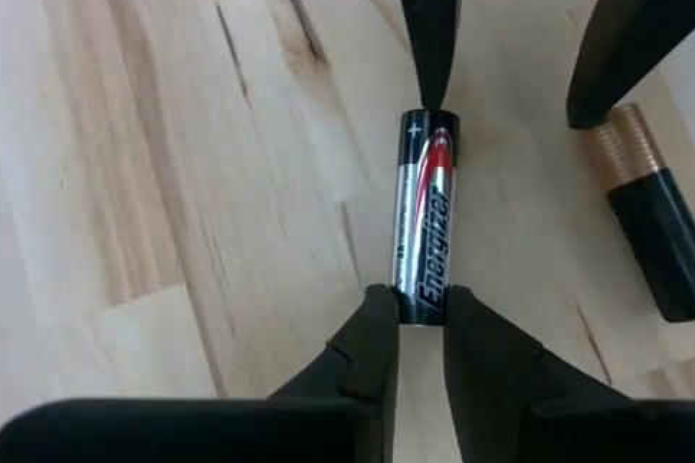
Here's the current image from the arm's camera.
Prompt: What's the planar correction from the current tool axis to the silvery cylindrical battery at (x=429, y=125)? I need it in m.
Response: 0.002 metres right / 0.040 metres up.

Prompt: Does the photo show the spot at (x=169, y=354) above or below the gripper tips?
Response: Below.

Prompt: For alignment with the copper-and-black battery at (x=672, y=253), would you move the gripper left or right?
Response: Right.

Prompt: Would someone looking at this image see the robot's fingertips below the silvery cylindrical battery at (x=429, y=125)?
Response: Yes.

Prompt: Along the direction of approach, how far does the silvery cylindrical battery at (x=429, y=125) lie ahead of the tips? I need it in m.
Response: 0.010 metres.

